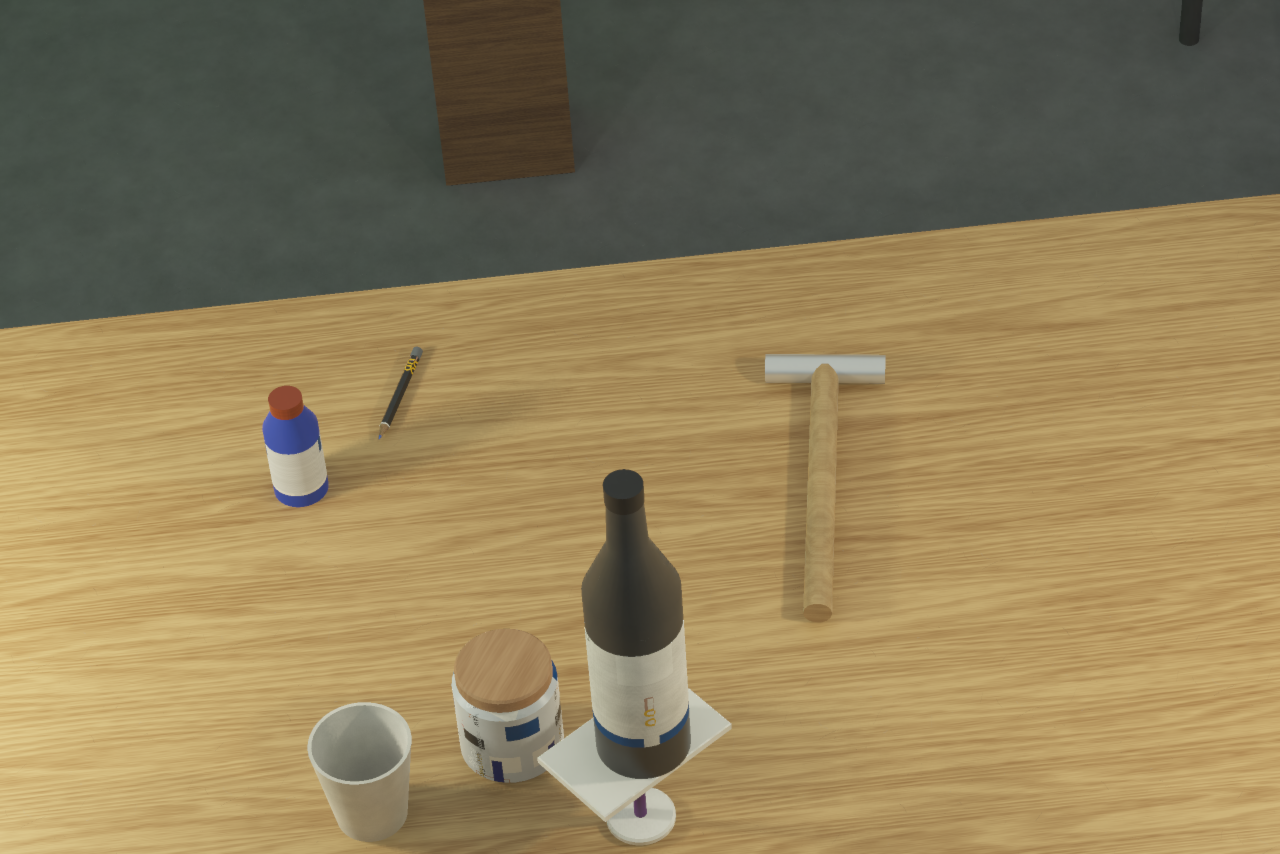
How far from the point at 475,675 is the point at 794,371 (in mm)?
508

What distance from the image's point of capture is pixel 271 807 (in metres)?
2.700

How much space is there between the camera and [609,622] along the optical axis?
8.008 feet

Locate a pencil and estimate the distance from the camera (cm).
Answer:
(400, 390), 301.8 cm

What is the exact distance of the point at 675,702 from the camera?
2523mm

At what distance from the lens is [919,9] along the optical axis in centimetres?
460.4

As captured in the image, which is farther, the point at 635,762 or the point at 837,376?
the point at 837,376

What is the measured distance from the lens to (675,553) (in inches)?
113.12

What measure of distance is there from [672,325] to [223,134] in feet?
5.161

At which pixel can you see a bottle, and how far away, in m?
(294, 449), 2.881 m

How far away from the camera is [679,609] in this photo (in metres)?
2.463

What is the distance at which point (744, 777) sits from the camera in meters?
2.697

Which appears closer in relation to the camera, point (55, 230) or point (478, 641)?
point (478, 641)

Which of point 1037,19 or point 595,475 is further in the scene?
point 1037,19

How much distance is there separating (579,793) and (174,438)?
643 millimetres

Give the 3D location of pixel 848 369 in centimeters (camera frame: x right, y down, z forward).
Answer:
(19.1, -5.3, 298.9)

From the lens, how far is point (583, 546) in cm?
288.4

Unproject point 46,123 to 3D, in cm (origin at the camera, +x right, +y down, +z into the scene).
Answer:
(-82.4, -42.1, 452.8)

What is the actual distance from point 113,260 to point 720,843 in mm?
1923
